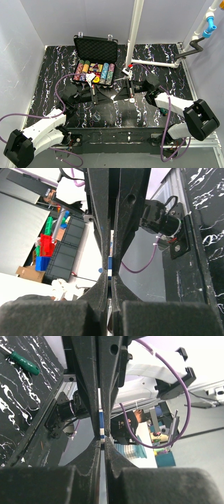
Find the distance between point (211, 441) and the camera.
2848 millimetres

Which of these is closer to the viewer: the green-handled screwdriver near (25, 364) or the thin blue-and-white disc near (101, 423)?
the thin blue-and-white disc

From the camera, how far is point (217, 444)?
2796 millimetres

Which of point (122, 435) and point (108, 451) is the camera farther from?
point (122, 435)

